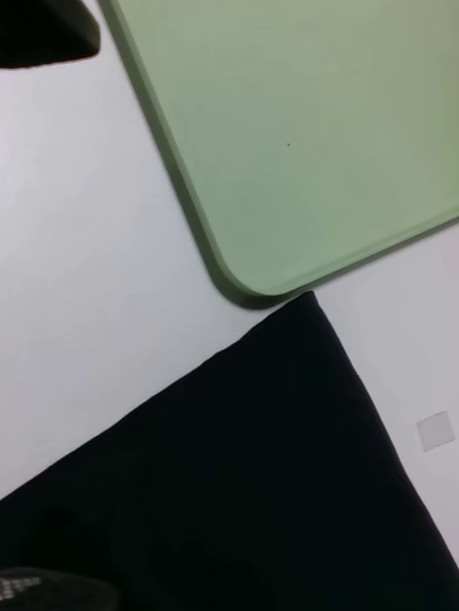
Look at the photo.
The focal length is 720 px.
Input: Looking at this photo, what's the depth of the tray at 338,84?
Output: Relative to the camera, the tray at 338,84 sits at a depth of 481 mm.
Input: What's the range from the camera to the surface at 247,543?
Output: From the lens, the surface at 247,543 is about 393 mm away.
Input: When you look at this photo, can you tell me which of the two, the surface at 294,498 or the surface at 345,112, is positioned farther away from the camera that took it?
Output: Checking the surface at 294,498 against the surface at 345,112, the farther from the camera turns out to be the surface at 345,112.
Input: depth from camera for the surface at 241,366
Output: The surface at 241,366 lies at roughly 405 mm from the camera.
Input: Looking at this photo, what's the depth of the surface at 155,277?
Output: The range from the camera to the surface at 155,277 is 393 mm.
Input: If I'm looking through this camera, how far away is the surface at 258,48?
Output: The distance from the camera to the surface at 258,48 comes out to 453 mm.
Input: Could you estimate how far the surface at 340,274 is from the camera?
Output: In camera coordinates, the surface at 340,274 has a depth of 458 mm.
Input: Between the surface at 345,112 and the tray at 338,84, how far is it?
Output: The segment joining the tray at 338,84 and the surface at 345,112 has a length of 20 mm.
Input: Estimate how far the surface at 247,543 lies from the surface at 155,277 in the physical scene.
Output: Straight-line distance, the surface at 155,277 to the surface at 247,543: 152 mm.
